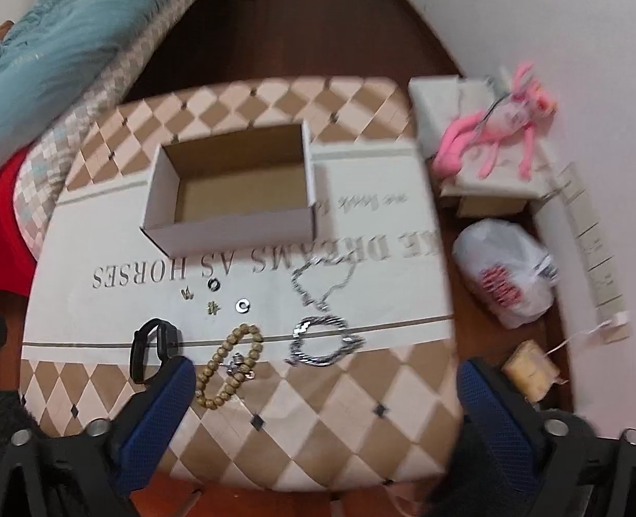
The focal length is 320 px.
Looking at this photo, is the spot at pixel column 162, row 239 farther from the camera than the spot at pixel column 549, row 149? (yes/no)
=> No.
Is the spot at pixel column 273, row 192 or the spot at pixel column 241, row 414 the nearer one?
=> The spot at pixel column 241, row 414.
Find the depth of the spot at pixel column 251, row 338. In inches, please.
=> Approx. 12.6 inches.
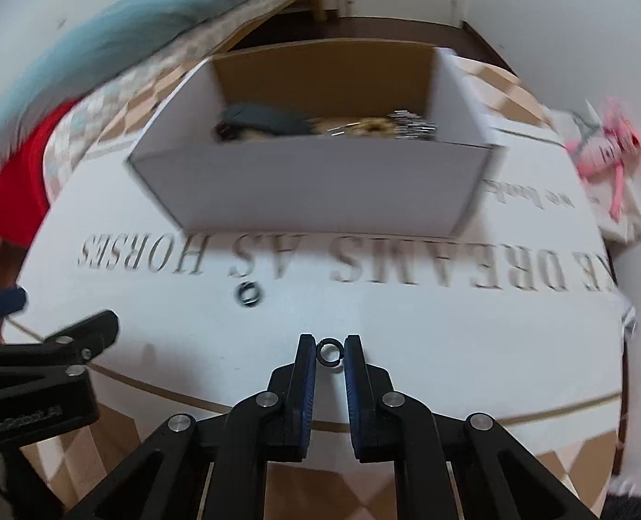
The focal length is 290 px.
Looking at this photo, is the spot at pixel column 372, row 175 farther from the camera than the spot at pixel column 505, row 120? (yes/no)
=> No.
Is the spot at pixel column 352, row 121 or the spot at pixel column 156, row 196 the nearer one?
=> The spot at pixel column 156, row 196.
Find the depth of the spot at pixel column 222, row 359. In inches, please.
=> Approx. 5.5 inches.
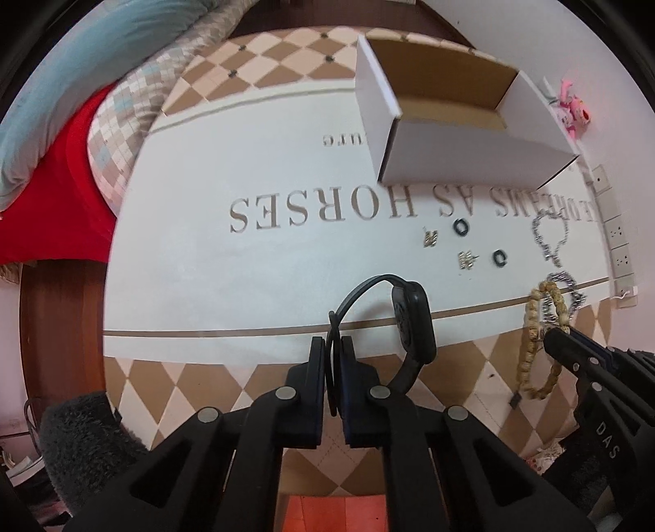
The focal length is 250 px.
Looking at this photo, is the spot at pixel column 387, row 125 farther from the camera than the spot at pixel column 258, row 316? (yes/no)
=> No.
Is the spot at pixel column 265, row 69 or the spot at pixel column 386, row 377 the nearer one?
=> The spot at pixel column 386, row 377.
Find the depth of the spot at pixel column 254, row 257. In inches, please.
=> Approx. 6.9 inches.
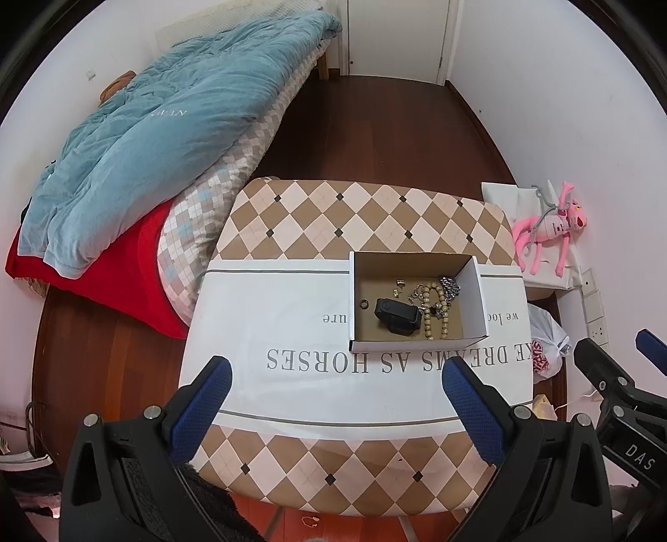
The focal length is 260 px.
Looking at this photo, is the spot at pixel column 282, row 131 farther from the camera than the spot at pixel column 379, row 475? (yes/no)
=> Yes.
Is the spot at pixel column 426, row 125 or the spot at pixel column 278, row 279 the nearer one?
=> The spot at pixel column 278, row 279.
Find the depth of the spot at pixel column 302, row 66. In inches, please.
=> Approx. 34.5 inches.
